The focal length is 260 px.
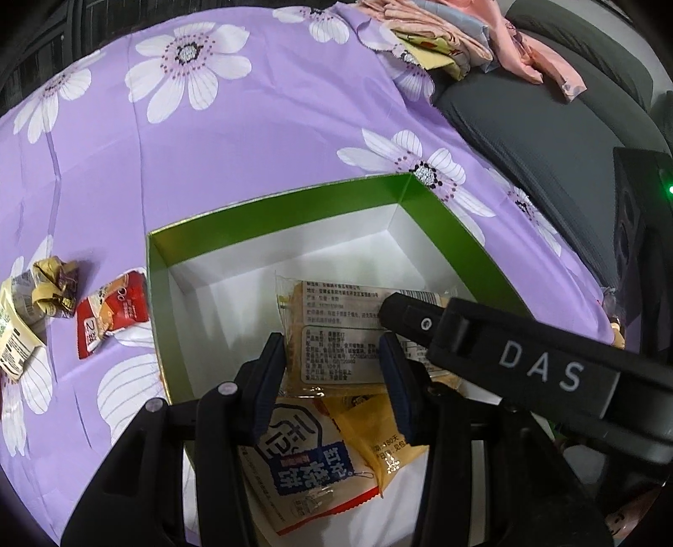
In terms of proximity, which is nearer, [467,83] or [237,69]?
[237,69]

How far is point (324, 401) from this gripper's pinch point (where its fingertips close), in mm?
39

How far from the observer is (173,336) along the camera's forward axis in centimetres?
11.3

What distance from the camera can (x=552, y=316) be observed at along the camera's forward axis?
249 millimetres

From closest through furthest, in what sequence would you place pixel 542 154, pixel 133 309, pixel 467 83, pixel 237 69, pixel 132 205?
1. pixel 133 309
2. pixel 132 205
3. pixel 237 69
4. pixel 542 154
5. pixel 467 83

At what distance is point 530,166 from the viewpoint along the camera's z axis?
41.7 centimetres

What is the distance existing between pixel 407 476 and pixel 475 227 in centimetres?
29.9

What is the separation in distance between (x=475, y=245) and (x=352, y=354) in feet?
0.387

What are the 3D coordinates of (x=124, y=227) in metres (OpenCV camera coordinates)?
(-0.224, -0.051, 0.200)

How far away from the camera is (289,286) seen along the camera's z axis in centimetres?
14.5

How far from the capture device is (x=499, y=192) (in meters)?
0.354

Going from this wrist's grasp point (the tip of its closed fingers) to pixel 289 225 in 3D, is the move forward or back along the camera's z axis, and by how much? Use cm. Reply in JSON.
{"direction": "forward", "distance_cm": 4.6}

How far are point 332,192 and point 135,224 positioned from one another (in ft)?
0.687

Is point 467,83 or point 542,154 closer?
point 542,154

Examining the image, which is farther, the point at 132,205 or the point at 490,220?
the point at 490,220

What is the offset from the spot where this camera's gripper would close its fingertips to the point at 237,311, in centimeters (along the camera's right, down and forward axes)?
(-7.3, -0.9, 4.8)

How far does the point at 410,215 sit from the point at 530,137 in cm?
49.3

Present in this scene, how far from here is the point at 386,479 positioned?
4.40 inches

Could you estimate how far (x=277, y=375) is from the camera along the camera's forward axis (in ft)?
0.315

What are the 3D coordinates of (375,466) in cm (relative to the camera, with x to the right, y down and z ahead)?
(2.1, 10.7, 11.5)

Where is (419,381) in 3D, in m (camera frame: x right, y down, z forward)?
(0.028, 0.036, 0.081)

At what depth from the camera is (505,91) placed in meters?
0.411

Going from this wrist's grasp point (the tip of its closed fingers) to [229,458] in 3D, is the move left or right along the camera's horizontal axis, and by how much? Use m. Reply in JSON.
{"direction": "left", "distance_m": 0.026}

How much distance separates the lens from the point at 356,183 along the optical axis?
0.574ft

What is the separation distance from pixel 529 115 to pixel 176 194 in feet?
2.315

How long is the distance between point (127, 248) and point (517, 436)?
0.301 m

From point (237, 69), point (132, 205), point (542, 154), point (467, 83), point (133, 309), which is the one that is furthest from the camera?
point (467, 83)
